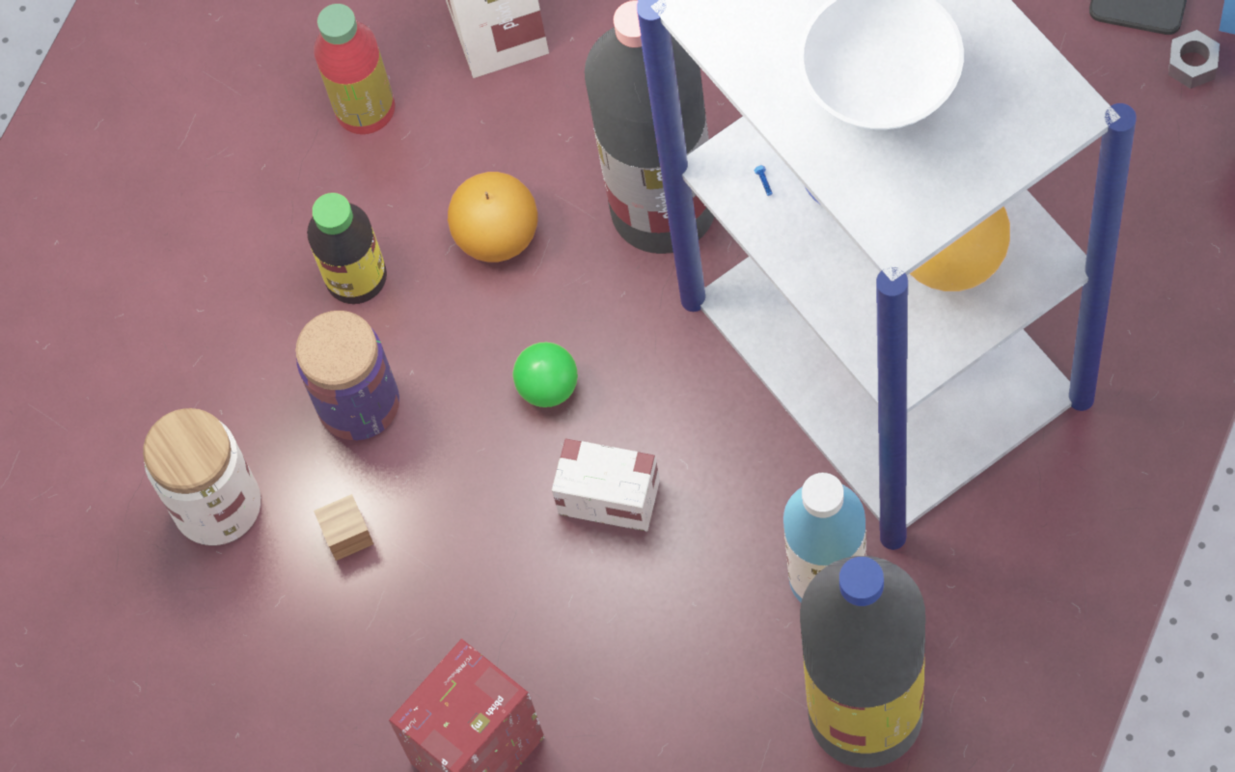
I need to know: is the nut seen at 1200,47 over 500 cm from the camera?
no
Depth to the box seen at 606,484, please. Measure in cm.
245 cm
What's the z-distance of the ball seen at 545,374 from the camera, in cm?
249 cm
